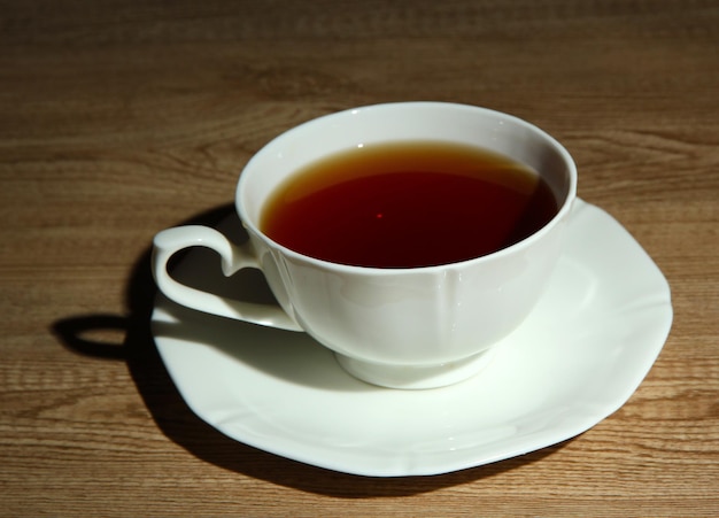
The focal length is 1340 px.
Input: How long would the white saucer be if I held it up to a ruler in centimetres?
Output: About 14.0 cm.
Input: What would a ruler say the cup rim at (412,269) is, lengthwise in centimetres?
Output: About 9.5 cm.
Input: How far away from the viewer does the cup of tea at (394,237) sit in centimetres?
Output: About 40.4 cm.
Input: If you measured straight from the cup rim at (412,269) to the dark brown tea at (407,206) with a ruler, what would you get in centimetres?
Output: About 7.3 cm.
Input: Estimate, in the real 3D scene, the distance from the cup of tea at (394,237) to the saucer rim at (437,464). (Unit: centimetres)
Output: About 8.2 cm.
